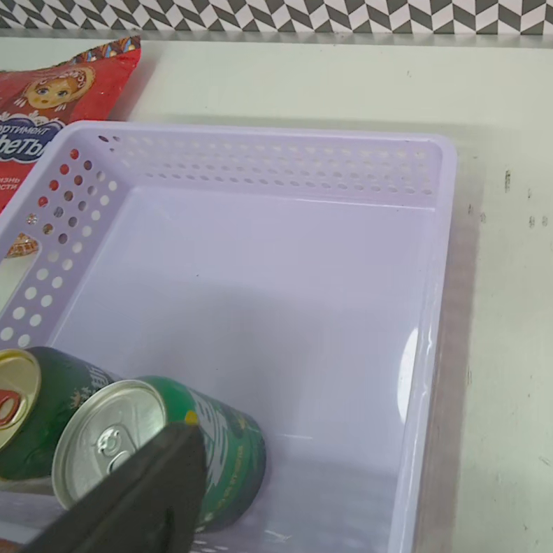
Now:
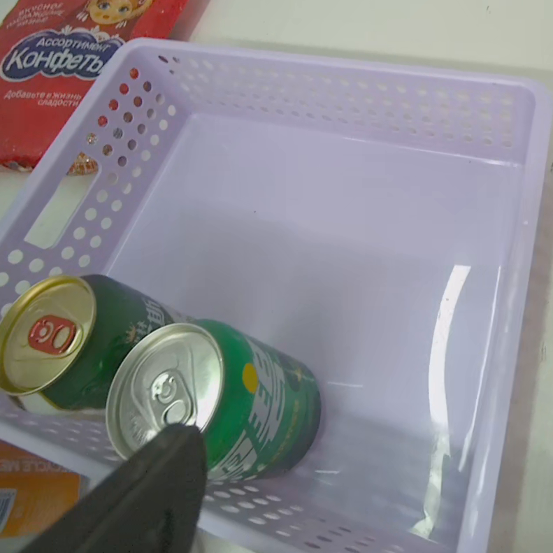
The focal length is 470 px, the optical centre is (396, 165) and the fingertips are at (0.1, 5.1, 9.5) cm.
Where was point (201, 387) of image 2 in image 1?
[144, 435]
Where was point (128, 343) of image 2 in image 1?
[73, 407]
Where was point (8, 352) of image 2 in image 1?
out of view
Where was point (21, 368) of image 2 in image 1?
out of view
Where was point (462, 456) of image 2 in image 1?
[391, 480]
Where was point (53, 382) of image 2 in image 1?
out of view
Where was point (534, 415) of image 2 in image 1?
[463, 434]
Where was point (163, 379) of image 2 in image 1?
[108, 434]
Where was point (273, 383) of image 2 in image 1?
[216, 429]
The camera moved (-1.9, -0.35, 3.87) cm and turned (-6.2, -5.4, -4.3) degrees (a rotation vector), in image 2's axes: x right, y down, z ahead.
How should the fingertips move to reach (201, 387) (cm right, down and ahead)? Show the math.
Match in image 1: (144, 435)
Lens distortion: small, but non-square pixels can throw off triangulation
Depth ≈ 20.1 cm
Right of the camera ≈ -8.4 cm
Down from the camera ≈ 8.9 cm
Offset = (right, down, depth) − fingertips = (-8.4, 8.9, 20.1) − (0.1, 5.1, 9.5) = (-8.5, 3.8, 10.6) cm
Between the fingers? no
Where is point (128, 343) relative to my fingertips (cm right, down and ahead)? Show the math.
Match in image 1: (73, 407)
Lens distortion: small, but non-square pixels can throw off triangulation
Depth ≈ 23.5 cm
Right of the camera ≈ -13.5 cm
Down from the camera ≈ 8.4 cm
Offset = (right, down, depth) − fingertips = (-13.5, 8.4, 23.5) − (0.1, 5.1, 9.5) = (-13.6, 3.3, 14.0) cm
Between the fingers? no
